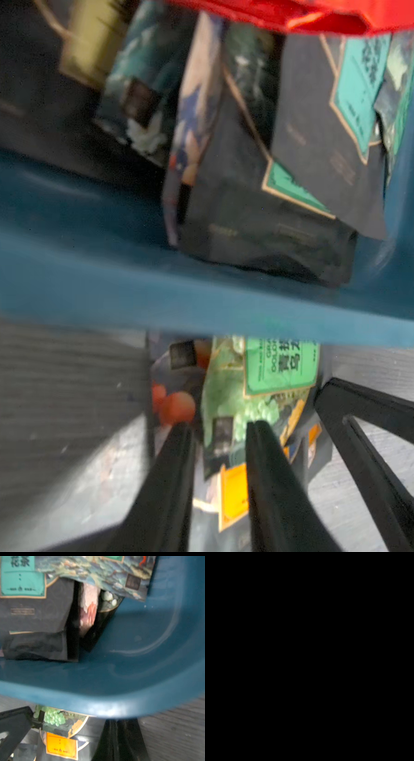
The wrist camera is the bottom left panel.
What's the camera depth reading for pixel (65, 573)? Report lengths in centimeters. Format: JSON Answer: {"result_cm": 7.7}
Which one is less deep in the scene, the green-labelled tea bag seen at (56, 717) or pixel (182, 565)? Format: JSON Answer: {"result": "pixel (182, 565)"}
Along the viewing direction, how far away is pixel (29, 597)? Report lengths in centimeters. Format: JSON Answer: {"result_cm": 8.7}
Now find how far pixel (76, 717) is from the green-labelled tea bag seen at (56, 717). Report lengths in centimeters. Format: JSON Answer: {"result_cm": 1.8}
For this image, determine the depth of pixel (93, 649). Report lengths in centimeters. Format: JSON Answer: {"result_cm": 10.1}
